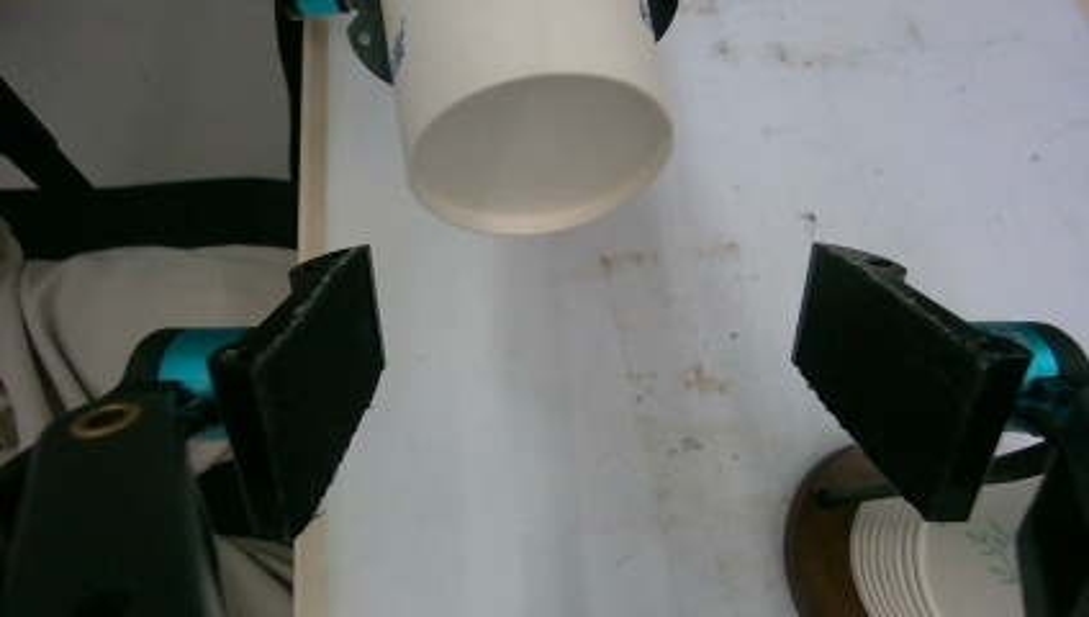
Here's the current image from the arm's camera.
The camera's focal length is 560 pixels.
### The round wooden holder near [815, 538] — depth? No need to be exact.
23 cm

